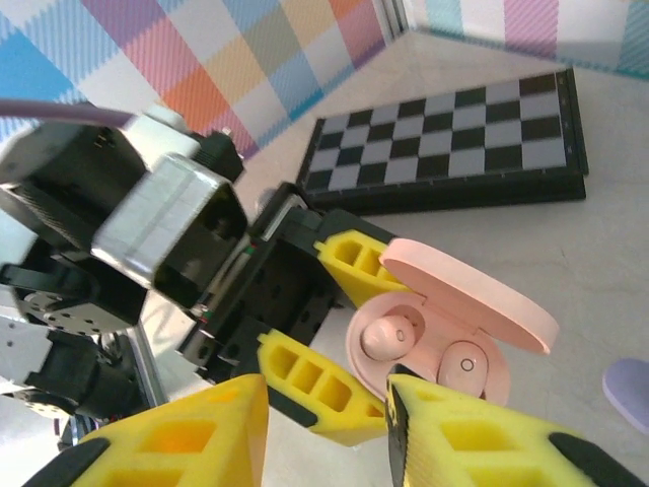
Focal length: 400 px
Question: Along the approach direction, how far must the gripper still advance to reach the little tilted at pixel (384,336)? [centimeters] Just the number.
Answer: 4.3

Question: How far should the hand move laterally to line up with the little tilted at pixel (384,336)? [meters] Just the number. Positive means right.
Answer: 0.021

